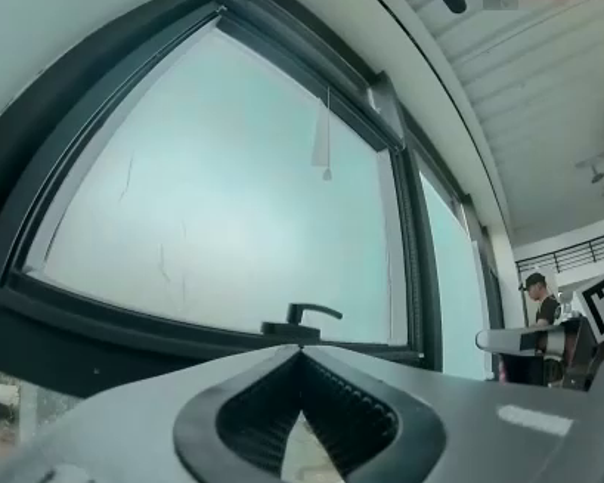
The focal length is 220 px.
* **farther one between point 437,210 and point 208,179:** point 437,210
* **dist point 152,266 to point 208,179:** 173 millimetres
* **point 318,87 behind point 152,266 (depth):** 348 millimetres
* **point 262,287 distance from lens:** 372 millimetres
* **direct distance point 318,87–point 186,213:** 580 millimetres
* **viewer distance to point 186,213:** 320 millimetres
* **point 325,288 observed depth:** 469 millimetres
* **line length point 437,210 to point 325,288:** 1132 millimetres
